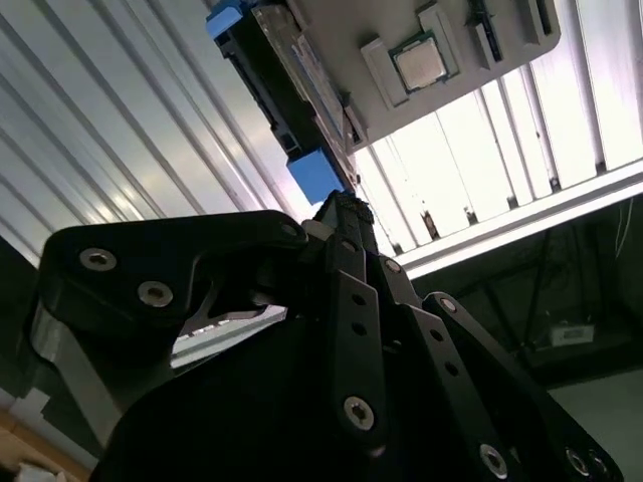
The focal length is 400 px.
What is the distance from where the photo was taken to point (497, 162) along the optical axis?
36.3cm

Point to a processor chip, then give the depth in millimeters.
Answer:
[417, 60], 304 millimeters

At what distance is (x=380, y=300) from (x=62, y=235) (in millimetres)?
81

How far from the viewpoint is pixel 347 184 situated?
0.211 meters

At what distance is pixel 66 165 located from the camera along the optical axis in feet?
1.255

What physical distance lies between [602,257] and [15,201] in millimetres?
1601

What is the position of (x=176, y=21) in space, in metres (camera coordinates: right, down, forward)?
(-0.114, -0.172, 0.313)

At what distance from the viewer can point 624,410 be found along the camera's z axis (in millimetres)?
1536

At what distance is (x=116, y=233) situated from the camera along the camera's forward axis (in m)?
0.083

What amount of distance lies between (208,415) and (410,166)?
13.20 inches

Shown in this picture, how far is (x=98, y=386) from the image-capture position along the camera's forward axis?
69mm

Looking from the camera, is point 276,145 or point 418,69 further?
point 276,145

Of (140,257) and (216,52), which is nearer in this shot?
(140,257)

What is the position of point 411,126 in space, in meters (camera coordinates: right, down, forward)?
(0.080, -0.098, 0.348)

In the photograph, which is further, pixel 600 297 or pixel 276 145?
pixel 600 297

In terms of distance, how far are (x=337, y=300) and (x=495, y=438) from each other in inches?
1.60

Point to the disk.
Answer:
[286, 95]

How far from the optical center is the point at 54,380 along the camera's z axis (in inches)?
3.37

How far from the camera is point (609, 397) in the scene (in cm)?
159.2
